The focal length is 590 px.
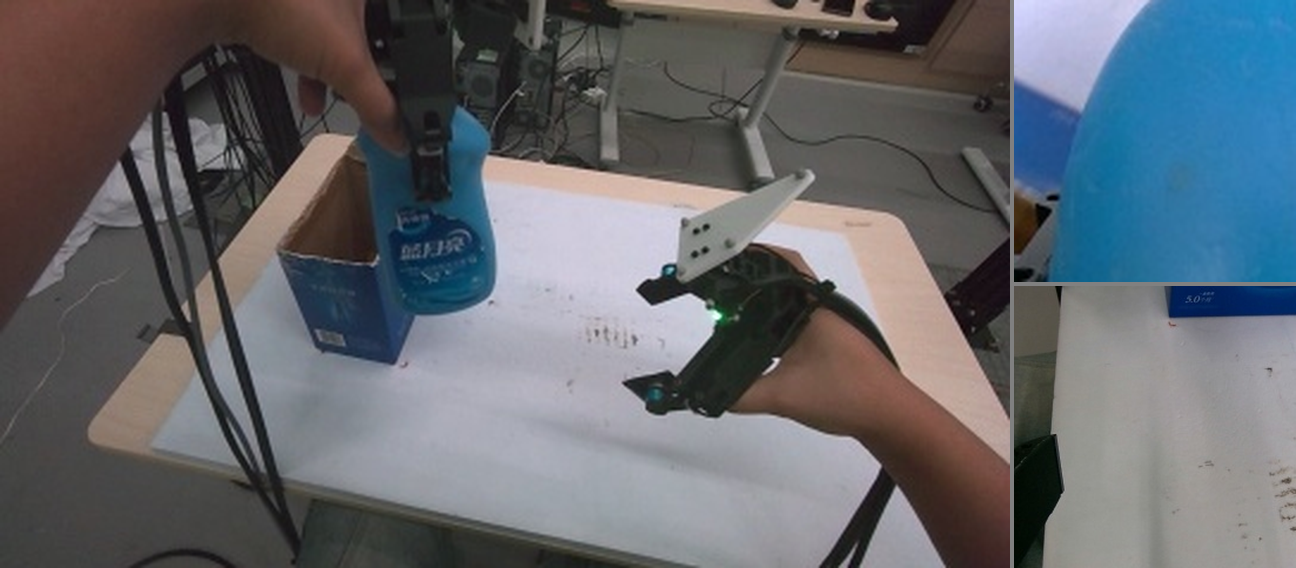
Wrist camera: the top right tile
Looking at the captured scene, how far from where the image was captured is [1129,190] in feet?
0.229

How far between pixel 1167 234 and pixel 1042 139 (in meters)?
0.242

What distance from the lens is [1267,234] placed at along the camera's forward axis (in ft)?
0.209

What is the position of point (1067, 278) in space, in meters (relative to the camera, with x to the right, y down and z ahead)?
(-0.011, 0.017, 0.071)

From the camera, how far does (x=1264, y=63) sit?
0.239ft

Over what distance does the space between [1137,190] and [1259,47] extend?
24 mm

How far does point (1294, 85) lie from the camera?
0.232ft

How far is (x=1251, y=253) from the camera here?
0.207ft

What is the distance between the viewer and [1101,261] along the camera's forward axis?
0.068 m

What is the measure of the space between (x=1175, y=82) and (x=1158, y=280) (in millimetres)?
25

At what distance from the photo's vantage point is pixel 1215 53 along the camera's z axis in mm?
75

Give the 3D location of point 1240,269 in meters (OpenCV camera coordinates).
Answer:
(0.009, 0.014, 0.063)

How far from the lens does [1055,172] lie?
264 mm

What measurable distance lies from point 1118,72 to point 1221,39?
0.015m

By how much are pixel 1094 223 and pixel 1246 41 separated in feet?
0.096

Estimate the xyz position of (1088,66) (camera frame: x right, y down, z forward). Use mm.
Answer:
(-41, -46, 384)

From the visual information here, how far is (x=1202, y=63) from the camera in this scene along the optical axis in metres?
0.075

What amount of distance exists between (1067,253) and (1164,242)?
14 mm
